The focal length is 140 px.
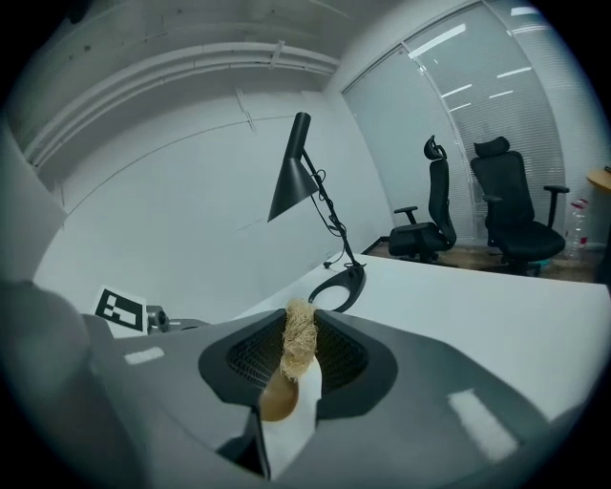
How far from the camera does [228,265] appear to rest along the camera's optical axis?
1.218m

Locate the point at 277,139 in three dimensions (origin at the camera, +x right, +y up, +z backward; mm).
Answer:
(-289, 1090, -1377)

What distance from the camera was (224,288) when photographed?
119.7 cm

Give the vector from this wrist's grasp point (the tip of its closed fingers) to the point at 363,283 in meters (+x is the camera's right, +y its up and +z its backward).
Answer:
(0.173, -0.068, -0.273)

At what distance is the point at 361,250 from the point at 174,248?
212.7 cm

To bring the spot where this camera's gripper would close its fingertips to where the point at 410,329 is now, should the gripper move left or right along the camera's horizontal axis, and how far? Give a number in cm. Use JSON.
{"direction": "right", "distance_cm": 20.1}

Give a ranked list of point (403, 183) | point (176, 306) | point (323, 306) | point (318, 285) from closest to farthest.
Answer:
point (323, 306) < point (318, 285) < point (176, 306) < point (403, 183)

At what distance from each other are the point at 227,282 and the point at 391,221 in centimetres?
223.9

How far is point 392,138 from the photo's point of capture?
1353 millimetres

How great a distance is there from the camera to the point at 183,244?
103.9 cm

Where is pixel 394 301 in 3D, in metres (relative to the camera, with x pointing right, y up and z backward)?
(0.206, -0.139, -0.283)

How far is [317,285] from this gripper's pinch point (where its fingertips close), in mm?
399

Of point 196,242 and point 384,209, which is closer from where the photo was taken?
point 196,242

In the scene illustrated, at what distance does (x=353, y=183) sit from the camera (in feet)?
5.947

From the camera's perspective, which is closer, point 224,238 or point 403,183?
point 224,238

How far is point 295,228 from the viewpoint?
150.2cm

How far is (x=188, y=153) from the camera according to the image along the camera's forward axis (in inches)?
39.85

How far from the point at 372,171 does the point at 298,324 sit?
231.0 centimetres

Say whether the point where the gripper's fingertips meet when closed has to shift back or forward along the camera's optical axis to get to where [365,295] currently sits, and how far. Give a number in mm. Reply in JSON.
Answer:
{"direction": "forward", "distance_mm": 238}

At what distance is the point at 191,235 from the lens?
3.507 feet

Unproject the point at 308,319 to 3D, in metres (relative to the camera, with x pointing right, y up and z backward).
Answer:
(0.004, -0.059, -0.099)

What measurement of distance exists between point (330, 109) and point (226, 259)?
238.3cm

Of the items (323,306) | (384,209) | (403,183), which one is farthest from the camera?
(384,209)

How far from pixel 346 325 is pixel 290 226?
4.672 ft

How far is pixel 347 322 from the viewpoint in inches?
3.15

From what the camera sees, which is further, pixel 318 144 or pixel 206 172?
pixel 318 144

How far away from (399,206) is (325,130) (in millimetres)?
1428
